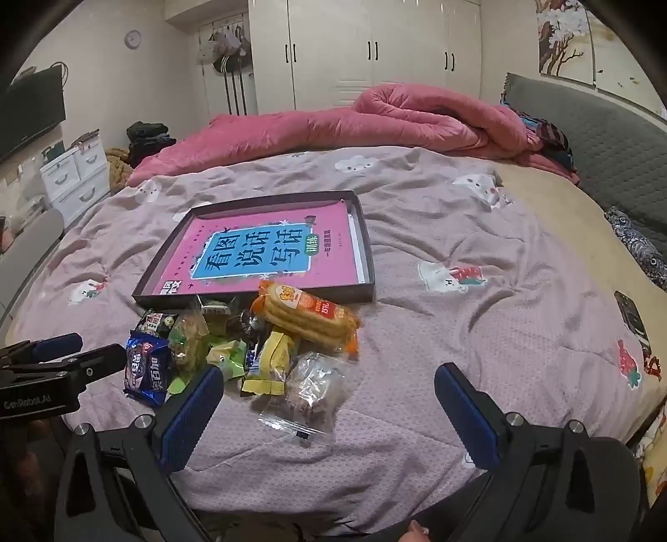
how far is the spot at pixel (286,139) from the spot at pixel (460,151) in real life
A. 62.7 centimetres B. 199.8 centimetres C. 111.9 centimetres
Answer: A
What is the depth value of the spot at pixel (182,108)?
A. 114.6 centimetres B. 209.8 centimetres
Answer: B
what depth is the spot at pixel (262,82) at
A. 189.2 centimetres B. 392.8 centimetres
Answer: A
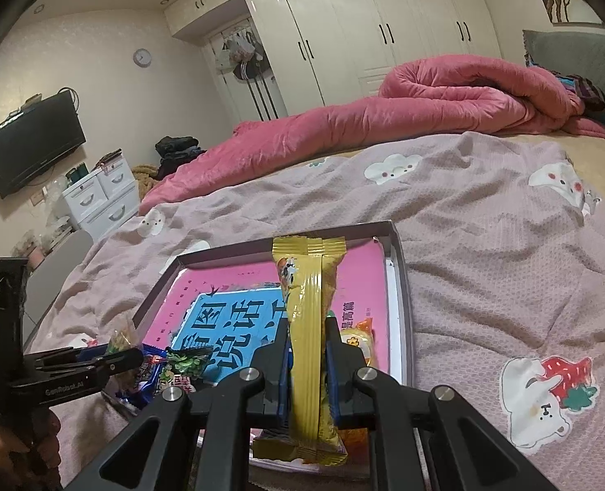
how far is the spot at pixel (147,225) from the spot at pixel (393,285) in real life
A. 59.1 centimetres B. 21.5 centimetres C. 35.7 centimetres
Answer: A
What is the depth value of the spot at pixel (147,225)?
A. 28.7 centimetres B. 107.0 centimetres C. 55.4 centimetres
Answer: C
what depth is the spot at pixel (393,285) at
A. 21.0 centimetres B. 11.1 centimetres
Answer: A
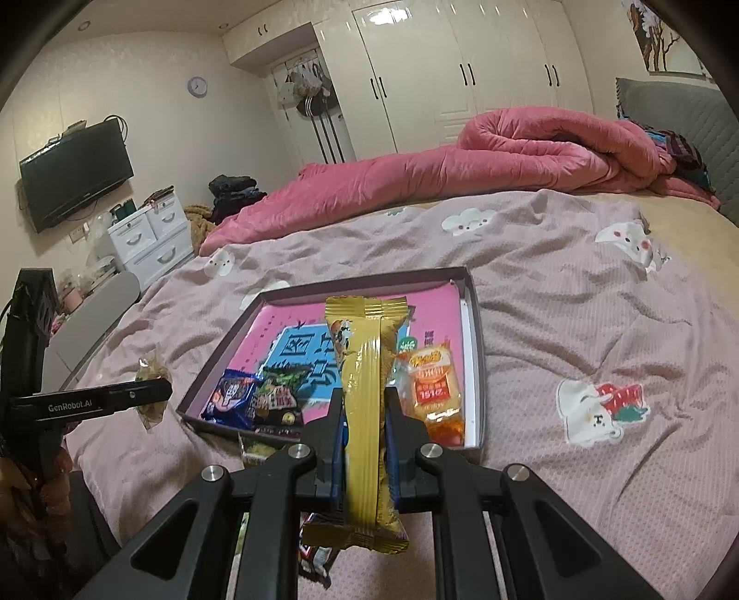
how far is the spot at pixel (509,391) from the spot at pixel (532,150) in real life
A. 8.6 centimetres B. 81.4 centimetres C. 18.2 centimetres D. 38.5 centimetres
Answer: B
What is the depth value of the spot at pixel (246,377)?
A. 54.6 centimetres B. 28.2 centimetres C. 105.8 centimetres
Answer: B
what depth is the spot at pixel (532,150) at
A. 63.3 centimetres B. 138.4 centimetres
Answer: A
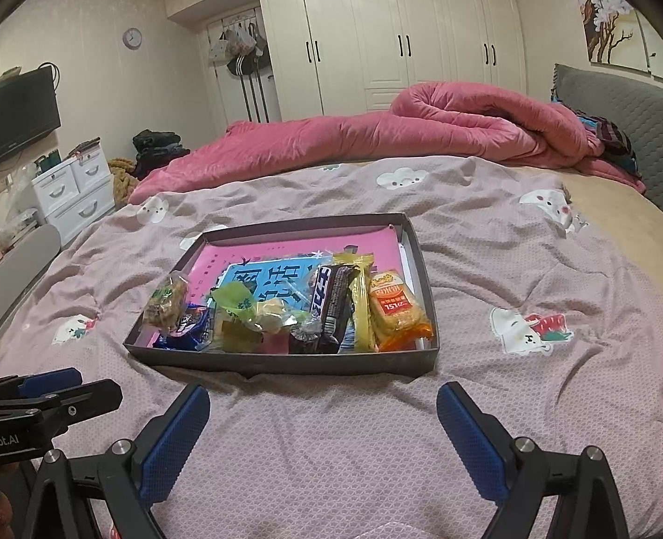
how far is the spot at pixel (146,162) from the spot at pixel (102,409) in real life
A. 316.8 centimetres B. 215.7 centimetres
Answer: B
What is the depth value of the spot at pixel (222,289)?
A. 172.2 centimetres B. 24.1 centimetres C. 46.4 centimetres D. 89.4 centimetres
Answer: B
what depth is the spot at pixel (192,235) at
A. 46.5 centimetres B. 27.2 centimetres
Answer: A
